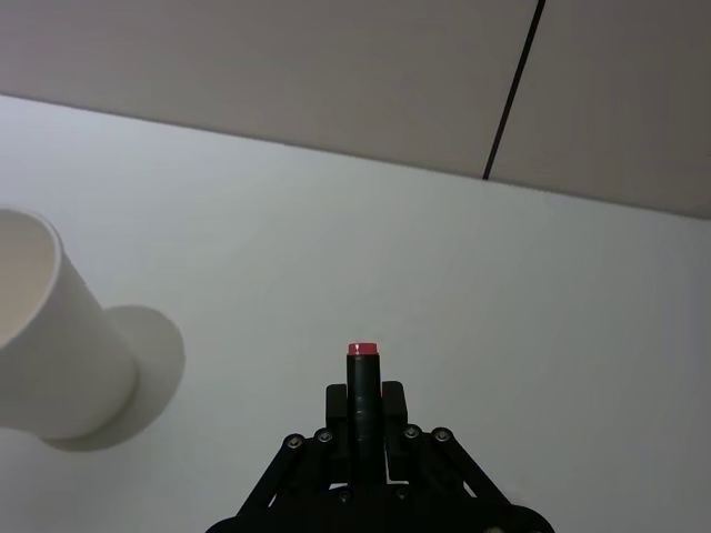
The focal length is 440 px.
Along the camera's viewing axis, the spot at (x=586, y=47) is 27.1 centimeters out.
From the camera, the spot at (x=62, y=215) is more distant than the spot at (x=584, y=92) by 5.5 centimeters.
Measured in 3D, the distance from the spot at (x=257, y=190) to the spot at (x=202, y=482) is 21.9 centimeters.
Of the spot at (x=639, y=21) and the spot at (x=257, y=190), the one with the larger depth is the spot at (x=257, y=190).
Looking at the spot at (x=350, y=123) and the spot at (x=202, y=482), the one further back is the spot at (x=350, y=123).
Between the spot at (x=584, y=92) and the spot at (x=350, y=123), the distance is 17.3 centimeters.
